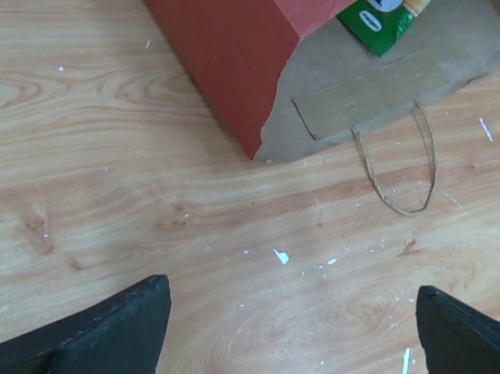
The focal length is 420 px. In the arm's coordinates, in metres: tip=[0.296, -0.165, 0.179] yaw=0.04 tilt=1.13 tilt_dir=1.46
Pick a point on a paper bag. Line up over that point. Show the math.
Paper bag: at (222, 39)
Spot straight below the gripper: (218, 311)
Error right in the image ≈ -0.024 m
Error up in the image ≈ 0.143 m
Image right, in the arm's axes = (cos(yaw), sin(yaw)) = (cos(0.04), sin(0.04)) = (0.999, 0.040)
Image up, in the arm's axes = (-sin(yaw), cos(yaw)) = (-0.040, 0.999)
Move = error right × image right + error up × image up = -0.024 × (0.999, 0.040) + 0.143 × (-0.040, 0.999) = (-0.030, 0.142) m
Target = tip + move = (0.296, -0.165) + (-0.030, 0.142) = (0.266, -0.023) m
Distance to move = √((-0.030)² + 0.142²) = 0.145 m
Lined up before moving (within 0.02 m)? 0.145 ≥ 0.02, so no
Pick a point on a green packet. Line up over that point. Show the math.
Green packet: at (379, 7)
Spot straight below the gripper: (218, 311)
Error right in the image ≈ 0.120 m
Error up in the image ≈ 0.274 m
Image right, in the arm's axes = (cos(yaw), sin(yaw)) = (cos(0.04), sin(0.04)) = (0.999, 0.040)
Image up, in the arm's axes = (-sin(yaw), cos(yaw)) = (-0.040, 0.999)
Move = error right × image right + error up × image up = 0.120 × (0.999, 0.040) + 0.274 × (-0.040, 0.999) = (0.109, 0.279) m
Target = tip + move = (0.296, -0.165) + (0.109, 0.279) = (0.405, 0.114) m
Distance to move = √(0.109² + 0.279²) = 0.300 m
Lined up before moving (within 0.02 m)? 0.300 ≥ 0.02, so no
